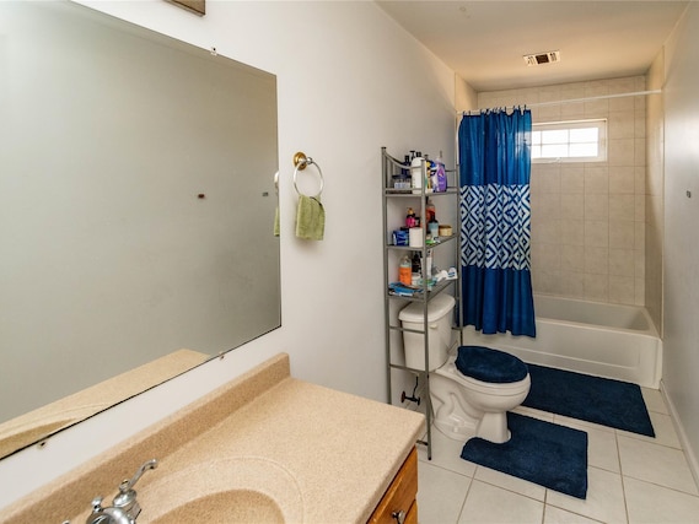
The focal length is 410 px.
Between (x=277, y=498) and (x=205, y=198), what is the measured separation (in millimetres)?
815

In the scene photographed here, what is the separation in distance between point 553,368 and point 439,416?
1.34 metres

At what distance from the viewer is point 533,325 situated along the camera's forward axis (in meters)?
3.23

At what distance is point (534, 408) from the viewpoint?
8.86ft

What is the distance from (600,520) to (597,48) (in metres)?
2.85

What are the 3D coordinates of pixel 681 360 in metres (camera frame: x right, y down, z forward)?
(1.89, 0.56, 2.28)

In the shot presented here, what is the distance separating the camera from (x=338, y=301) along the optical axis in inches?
72.7

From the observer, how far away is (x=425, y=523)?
181 centimetres

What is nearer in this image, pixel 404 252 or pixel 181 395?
pixel 181 395

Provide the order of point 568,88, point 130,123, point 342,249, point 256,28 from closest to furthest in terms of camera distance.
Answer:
point 130,123 → point 256,28 → point 342,249 → point 568,88

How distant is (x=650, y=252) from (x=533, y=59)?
5.91ft

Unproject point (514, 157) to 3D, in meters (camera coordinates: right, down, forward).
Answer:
(1.24, -0.78, 3.06)

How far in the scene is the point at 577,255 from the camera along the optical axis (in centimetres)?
380

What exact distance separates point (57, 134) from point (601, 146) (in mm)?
4039

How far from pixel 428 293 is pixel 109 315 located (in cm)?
156

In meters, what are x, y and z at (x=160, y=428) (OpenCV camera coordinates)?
(-0.48, 0.42, 1.06)

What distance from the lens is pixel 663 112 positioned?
2.72 m

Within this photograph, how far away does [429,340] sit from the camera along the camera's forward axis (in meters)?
2.28

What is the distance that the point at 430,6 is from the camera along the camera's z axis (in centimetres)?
213

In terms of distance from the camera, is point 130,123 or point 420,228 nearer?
point 130,123

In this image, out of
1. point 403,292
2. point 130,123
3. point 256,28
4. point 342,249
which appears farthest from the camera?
point 403,292

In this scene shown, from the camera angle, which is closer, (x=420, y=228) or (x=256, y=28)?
(x=256, y=28)

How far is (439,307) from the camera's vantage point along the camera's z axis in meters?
2.36
